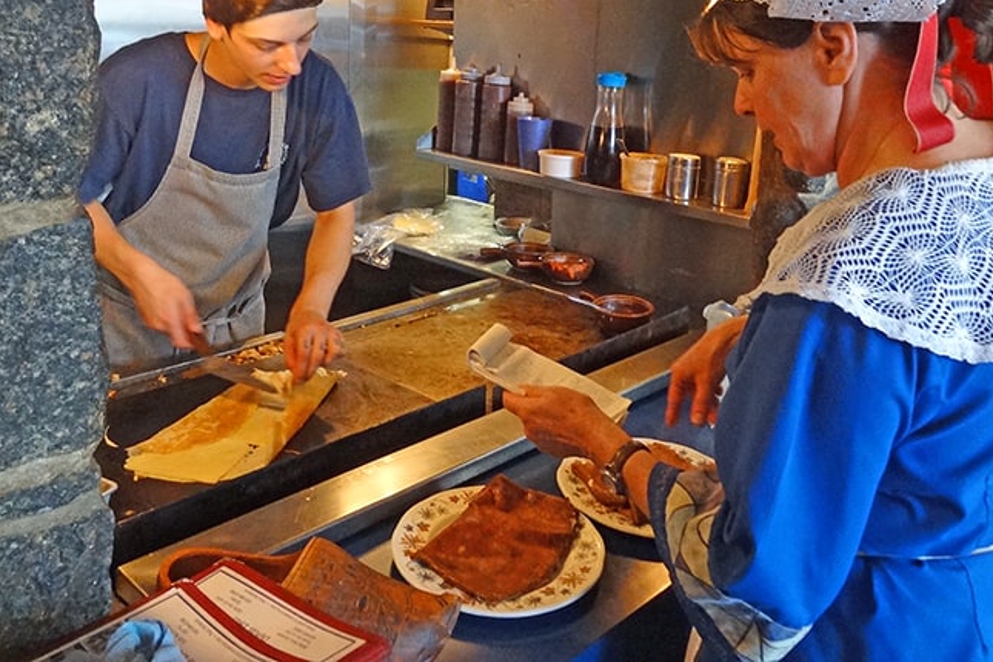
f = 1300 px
- Give the range difference of the white plate at x=514, y=607 relative to the red ribbon on bonnet at x=927, y=43. Use a full sentence.
- Relative to the camera, the white plate at x=514, y=607 is deeper than the red ribbon on bonnet at x=927, y=43 by 0.23 meters.
- From the camera, how far is the large flat griddle? Use a full sentence.
- The camera's distance to the large flat griddle comes out to 2.04 meters.
- What's the distance to the surface at x=836, y=484 from the camera position? Use a full sentence.
- The estimated depth of the surface at x=836, y=484 from the camera is 1.24 meters.
- From where the camera sits, does the surface at x=676, y=528 lie nearer than the surface at x=571, y=171?
- Yes
- Depth to the surface at x=85, y=410, please. Use a full sentence.
- The surface at x=85, y=410 lies at roughly 1.28 meters from the camera.
- If I drew a straight line from the red ribbon on bonnet at x=927, y=43 to the large flat griddle at x=364, y=401, how long would it be? Use a full sentence.
- A string stretched from the red ribbon on bonnet at x=927, y=43 to the large flat griddle at x=364, y=401 would measure 1.09 meters.
